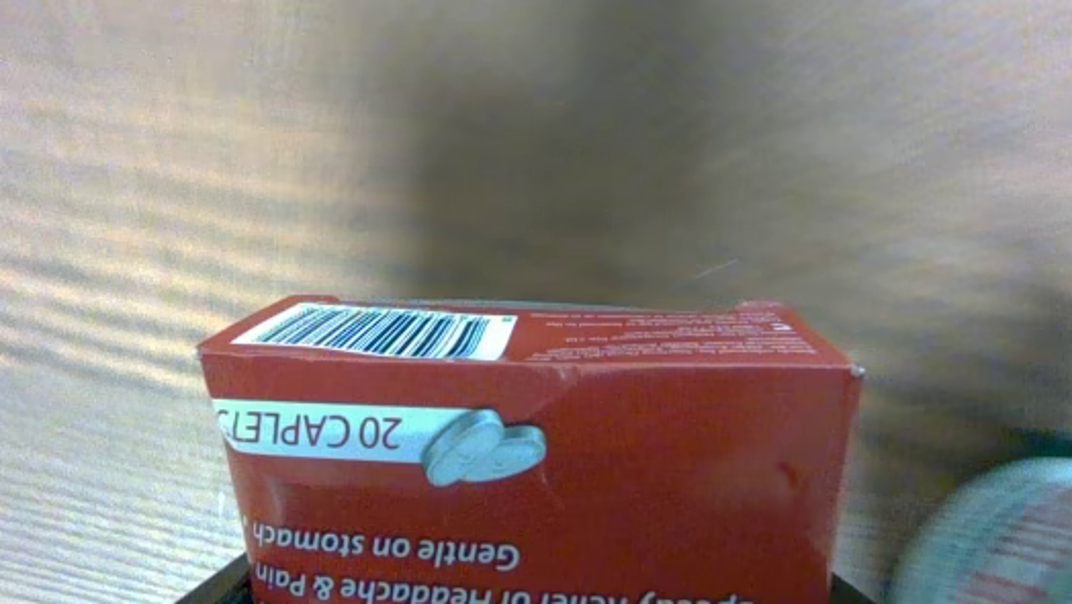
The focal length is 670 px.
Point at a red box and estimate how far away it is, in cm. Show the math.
Pixel: (537, 473)
Endpoints: (240, 499), (837, 508)
Size in pixels = √((837 - 240)² + (508 - 499)²) = 597 px
Physical size ≈ 6.1 cm
Distance = focal length × physical size / size in pixels = 670 × 6.1 / 597 = 6.8 cm
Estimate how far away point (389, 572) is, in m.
0.069
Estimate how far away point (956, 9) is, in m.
0.165
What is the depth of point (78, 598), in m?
0.188
